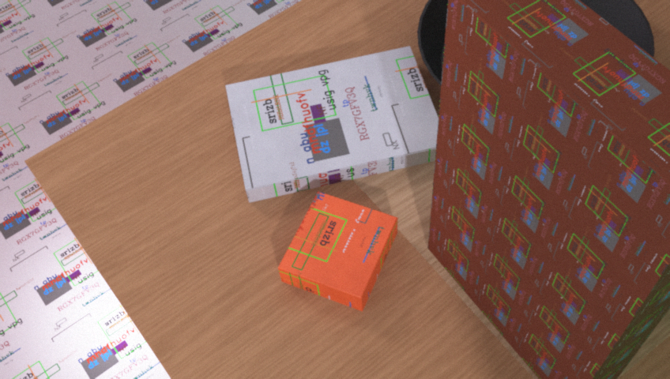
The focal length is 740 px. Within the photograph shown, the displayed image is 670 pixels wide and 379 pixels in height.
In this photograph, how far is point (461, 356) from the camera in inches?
24.83

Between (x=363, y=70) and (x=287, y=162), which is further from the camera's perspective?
(x=363, y=70)

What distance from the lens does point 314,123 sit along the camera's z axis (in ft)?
2.468

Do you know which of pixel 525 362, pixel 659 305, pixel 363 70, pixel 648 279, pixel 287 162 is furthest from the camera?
pixel 363 70

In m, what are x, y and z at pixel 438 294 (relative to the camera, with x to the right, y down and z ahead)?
(0.092, 0.094, 0.663)

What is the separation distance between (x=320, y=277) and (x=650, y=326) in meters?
0.270

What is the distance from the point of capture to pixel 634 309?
0.432 meters

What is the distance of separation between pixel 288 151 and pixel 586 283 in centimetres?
35.1

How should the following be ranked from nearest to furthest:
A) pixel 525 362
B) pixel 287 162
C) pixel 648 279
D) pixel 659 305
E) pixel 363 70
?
pixel 648 279, pixel 659 305, pixel 525 362, pixel 287 162, pixel 363 70

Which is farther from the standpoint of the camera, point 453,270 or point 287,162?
point 287,162

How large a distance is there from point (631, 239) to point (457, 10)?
16.2cm

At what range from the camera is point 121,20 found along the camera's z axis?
1956 millimetres

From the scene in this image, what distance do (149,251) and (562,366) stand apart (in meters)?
0.386

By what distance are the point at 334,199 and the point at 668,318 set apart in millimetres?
309

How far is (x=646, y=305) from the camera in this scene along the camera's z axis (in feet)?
1.428

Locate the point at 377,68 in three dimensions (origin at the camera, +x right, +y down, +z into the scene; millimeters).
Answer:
(45, -129, 788)

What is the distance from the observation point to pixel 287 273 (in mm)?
658

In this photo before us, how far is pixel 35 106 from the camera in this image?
1807 mm

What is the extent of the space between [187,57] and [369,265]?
1339mm

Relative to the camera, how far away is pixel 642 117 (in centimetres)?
37.2

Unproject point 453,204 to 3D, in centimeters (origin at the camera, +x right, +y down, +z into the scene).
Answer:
(9.3, 1.2, 58.5)

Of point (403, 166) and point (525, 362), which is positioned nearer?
point (525, 362)

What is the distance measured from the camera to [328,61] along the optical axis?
0.828 metres
